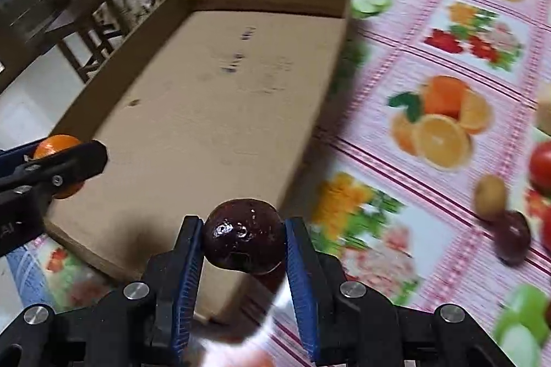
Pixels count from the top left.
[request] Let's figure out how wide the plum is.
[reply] around 2.8 centimeters
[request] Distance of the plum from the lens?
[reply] around 10.7 centimeters
